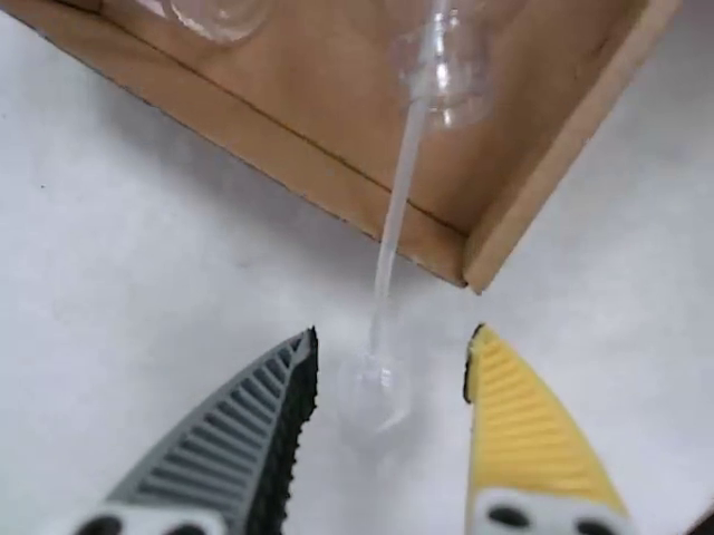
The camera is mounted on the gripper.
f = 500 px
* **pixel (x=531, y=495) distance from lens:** 79 millimeters
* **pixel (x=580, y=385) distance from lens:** 159 millimeters
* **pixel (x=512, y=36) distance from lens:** 153 millimeters
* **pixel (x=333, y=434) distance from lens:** 185 millimeters
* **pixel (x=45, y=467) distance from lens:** 215 millimeters
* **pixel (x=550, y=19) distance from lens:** 149 millimeters
